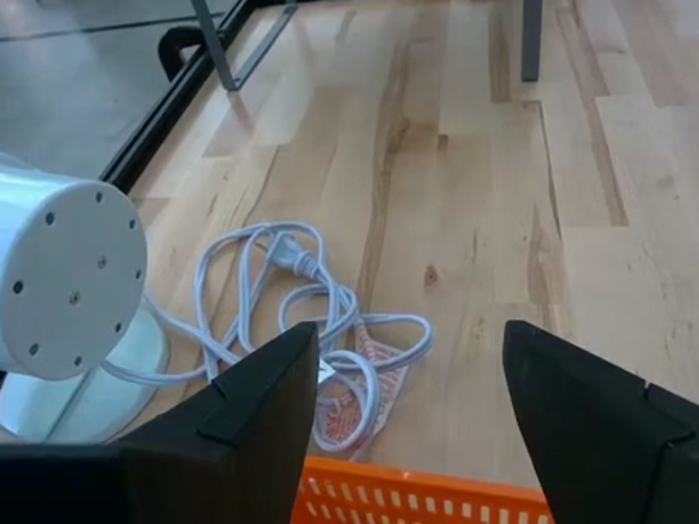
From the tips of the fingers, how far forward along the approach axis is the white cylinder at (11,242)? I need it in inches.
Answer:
Depth-wise, along the approach, the white cylinder at (11,242) lies in front of the fingers by 3.1in.
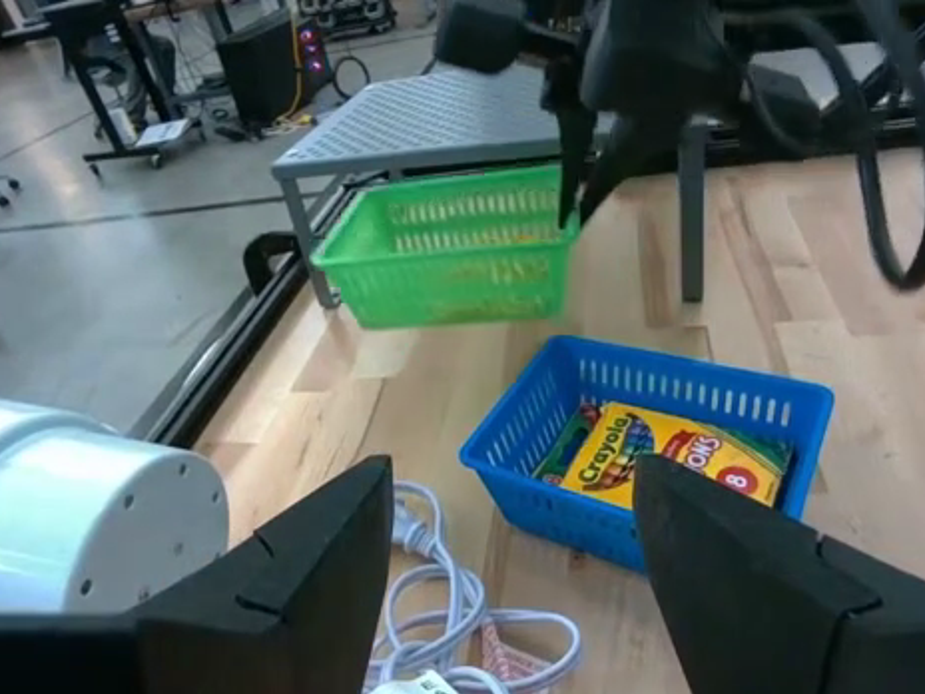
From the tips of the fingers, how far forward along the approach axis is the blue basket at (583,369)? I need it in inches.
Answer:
Depth-wise, along the approach, the blue basket at (583,369) lies in front of the fingers by 10.4in.
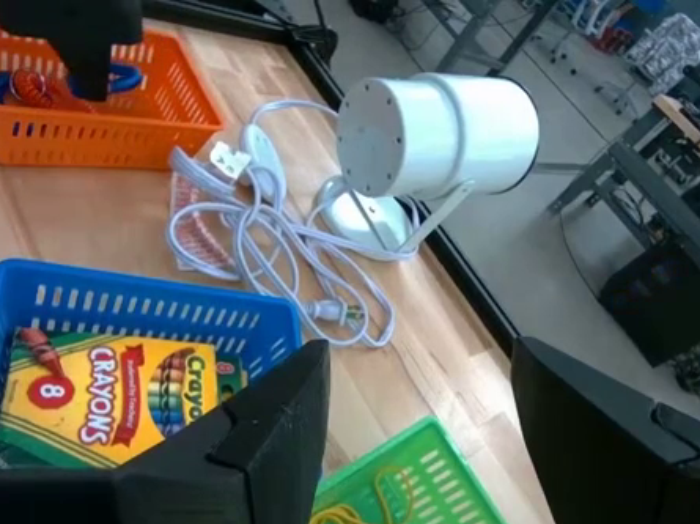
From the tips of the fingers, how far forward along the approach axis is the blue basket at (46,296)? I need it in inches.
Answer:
Depth-wise, along the approach, the blue basket at (46,296) lies in front of the fingers by 5.4in.
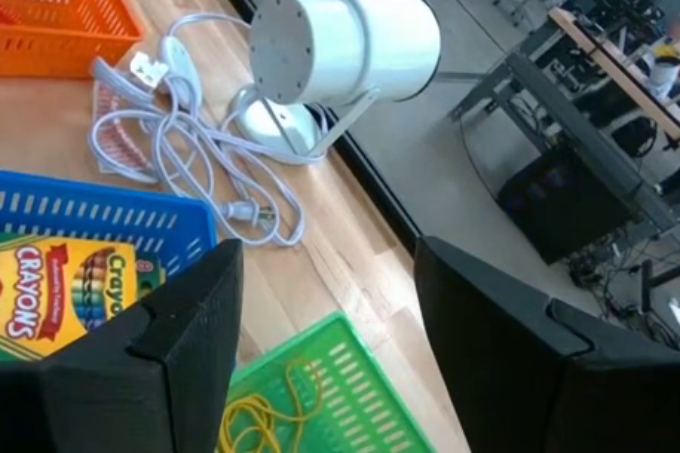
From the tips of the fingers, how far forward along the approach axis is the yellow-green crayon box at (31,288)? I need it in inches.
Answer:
Depth-wise, along the approach, the yellow-green crayon box at (31,288) lies in front of the fingers by 4.6in.
